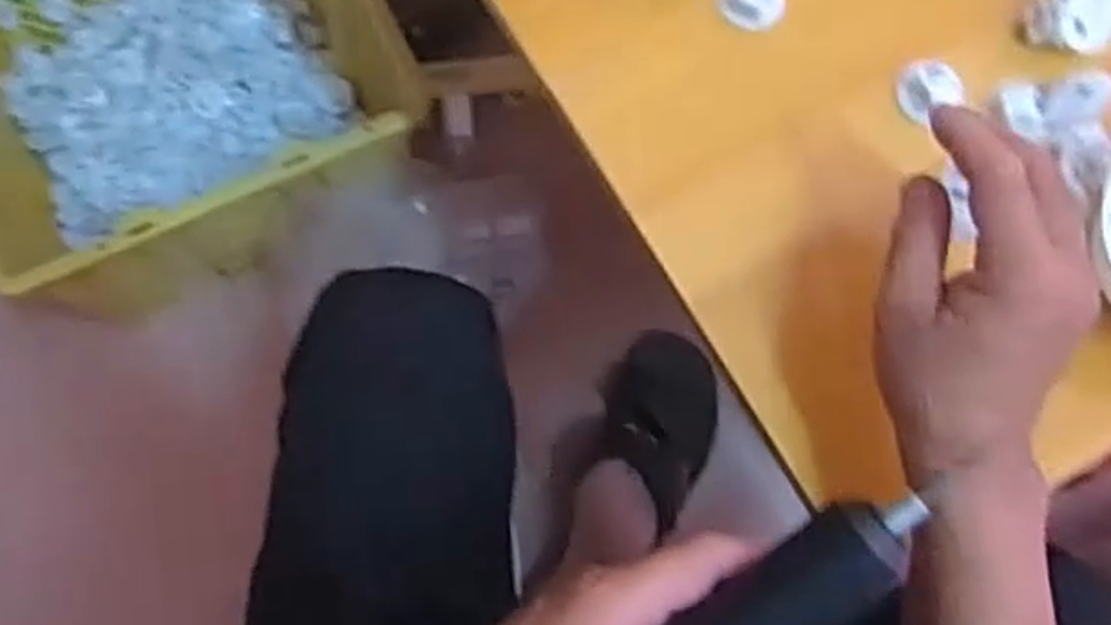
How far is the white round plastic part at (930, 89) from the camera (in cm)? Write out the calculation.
Endpoints: (894, 92), (966, 92)
Real span ≈ 3.6 cm
Span in the image = 966 - 894 = 72 px
Focal length ≈ 1050 px
Depth = focal length × real span / span in the image = 1050 × 3.6 / 72 = 52.5 cm
